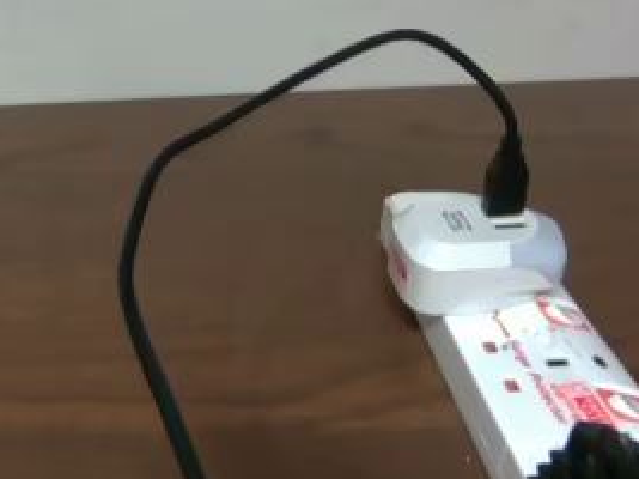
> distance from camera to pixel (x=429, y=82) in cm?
64.9
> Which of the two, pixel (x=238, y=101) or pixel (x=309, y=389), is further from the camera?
pixel (x=238, y=101)
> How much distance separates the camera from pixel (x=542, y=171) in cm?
53.1
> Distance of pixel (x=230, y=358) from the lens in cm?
35.8
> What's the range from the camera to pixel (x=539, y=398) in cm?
31.8
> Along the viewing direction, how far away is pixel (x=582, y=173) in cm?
53.3
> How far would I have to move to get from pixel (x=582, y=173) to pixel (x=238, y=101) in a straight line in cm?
24.4
